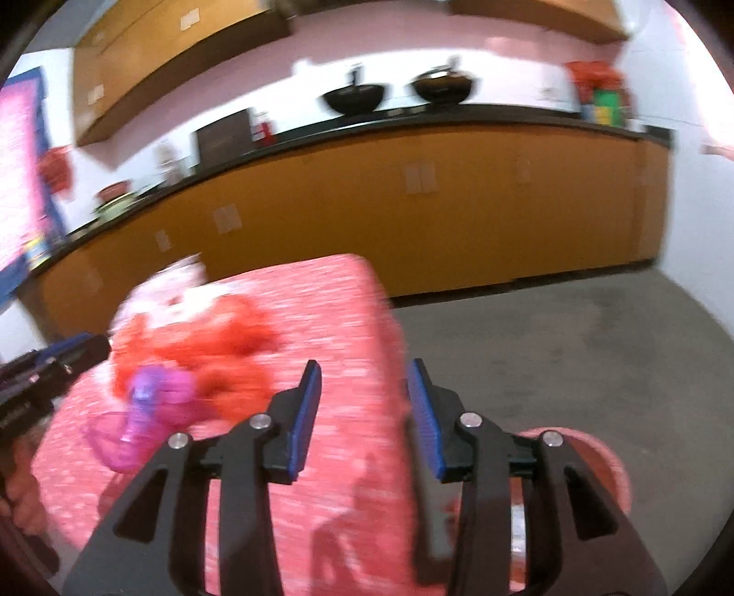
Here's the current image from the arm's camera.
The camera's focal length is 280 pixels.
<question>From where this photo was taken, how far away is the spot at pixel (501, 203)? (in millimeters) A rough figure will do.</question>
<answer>939 mm</answer>
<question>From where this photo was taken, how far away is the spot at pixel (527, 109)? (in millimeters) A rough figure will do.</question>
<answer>1130 mm</answer>
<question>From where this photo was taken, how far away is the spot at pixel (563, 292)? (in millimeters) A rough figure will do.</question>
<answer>1053 mm</answer>
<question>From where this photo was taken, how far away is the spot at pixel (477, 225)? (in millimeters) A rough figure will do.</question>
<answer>993 mm</answer>
